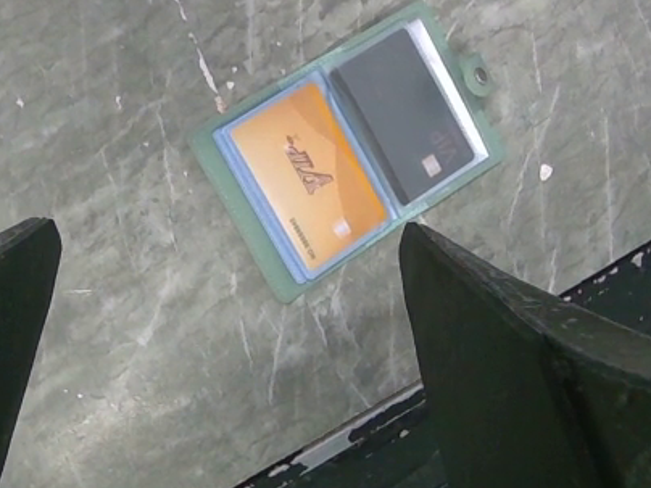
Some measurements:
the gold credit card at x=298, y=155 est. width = 5.4cm
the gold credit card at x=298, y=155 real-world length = 8.8cm
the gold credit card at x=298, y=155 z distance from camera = 33.7cm
